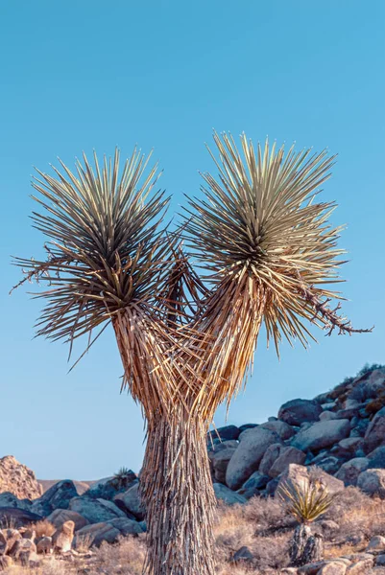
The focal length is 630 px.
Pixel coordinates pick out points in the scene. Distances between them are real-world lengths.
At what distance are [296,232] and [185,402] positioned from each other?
2.60 metres

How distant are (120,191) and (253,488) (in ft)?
42.1

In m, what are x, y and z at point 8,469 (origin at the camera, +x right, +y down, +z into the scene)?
(-6.29, 6.21, 21.61)

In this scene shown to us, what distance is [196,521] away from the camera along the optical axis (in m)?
7.62

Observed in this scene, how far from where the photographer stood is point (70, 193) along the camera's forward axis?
8.55 meters

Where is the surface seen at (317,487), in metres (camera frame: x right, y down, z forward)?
(2.51, 4.03, 12.75)

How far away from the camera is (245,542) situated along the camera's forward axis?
1191 centimetres

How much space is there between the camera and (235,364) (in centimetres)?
787

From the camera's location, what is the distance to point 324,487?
13961 millimetres

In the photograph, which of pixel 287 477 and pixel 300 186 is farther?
pixel 287 477

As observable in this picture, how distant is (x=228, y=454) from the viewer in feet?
72.8

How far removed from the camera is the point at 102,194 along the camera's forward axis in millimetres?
8609

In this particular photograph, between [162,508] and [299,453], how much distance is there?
1247cm

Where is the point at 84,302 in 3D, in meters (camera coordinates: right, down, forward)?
(-1.38, 0.19, 8.04)

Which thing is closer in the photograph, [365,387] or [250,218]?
[250,218]

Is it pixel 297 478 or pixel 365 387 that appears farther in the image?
pixel 365 387

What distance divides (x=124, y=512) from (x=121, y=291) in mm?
11995

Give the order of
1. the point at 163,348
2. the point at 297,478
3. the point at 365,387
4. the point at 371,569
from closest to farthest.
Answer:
the point at 163,348 → the point at 371,569 → the point at 297,478 → the point at 365,387

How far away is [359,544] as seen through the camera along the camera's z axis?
11.0 metres

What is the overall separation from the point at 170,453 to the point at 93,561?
6.47 meters

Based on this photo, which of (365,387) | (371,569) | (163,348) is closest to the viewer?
(163,348)

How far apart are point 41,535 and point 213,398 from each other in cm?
921

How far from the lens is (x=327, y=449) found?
20969mm
